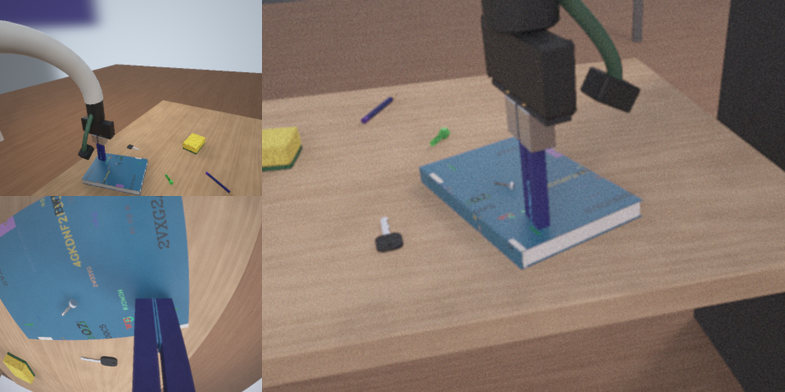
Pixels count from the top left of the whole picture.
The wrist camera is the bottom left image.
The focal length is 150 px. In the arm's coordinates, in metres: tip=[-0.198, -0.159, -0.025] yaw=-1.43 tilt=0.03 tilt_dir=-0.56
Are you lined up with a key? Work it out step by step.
Key: at (103, 360)
Where the gripper would land: (153, 303)
Gap right in the image ≈ -0.062 m
Gap up in the image ≈ -0.118 m
Image right, in the arm's axes = (cos(yaw), sin(yaw)) = (cos(-1.43), sin(-1.43)) = (0.140, -0.990)
Image up, in the arm's axes = (-sin(yaw), cos(yaw)) = (0.990, 0.140)
Move = gap right × image right + gap up × image up = -0.062 × (0.140, -0.990) + (-0.118) × (0.990, 0.140) = (-0.126, 0.045) m
Target = tip + move = (-0.198, -0.159) + (-0.126, 0.045) = (-0.324, -0.114) m
Distance to move = √((-0.126)² + 0.045²) = 0.134 m
Lined up (within 0.02 m)? 0.134 ≥ 0.02, so no
